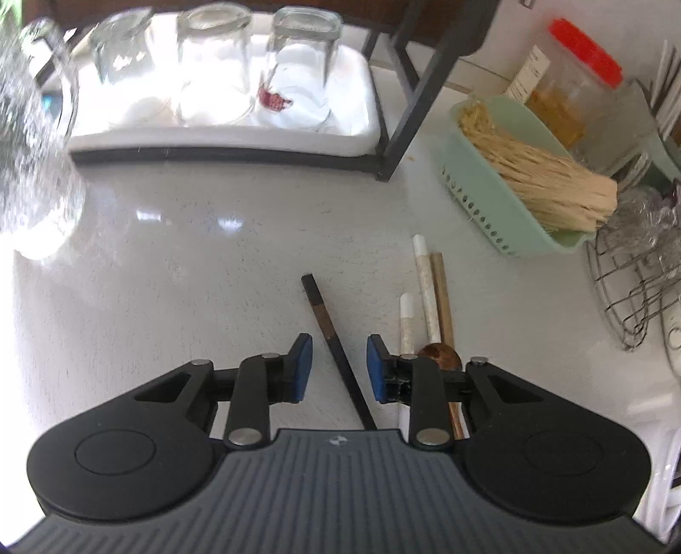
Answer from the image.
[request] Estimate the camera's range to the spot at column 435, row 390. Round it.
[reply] 8 centimeters.
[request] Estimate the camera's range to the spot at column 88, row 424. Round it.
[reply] 5 centimeters.
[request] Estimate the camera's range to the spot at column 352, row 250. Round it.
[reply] 20 centimeters.
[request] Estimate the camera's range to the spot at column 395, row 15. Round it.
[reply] 17 centimeters.
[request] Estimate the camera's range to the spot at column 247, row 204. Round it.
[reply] 20 centimeters.
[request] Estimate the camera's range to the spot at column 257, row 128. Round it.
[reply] 19 centimeters.
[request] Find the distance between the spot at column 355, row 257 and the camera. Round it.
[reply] 20 centimeters.
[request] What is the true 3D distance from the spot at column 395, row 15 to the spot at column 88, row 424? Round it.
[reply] 27 centimeters.
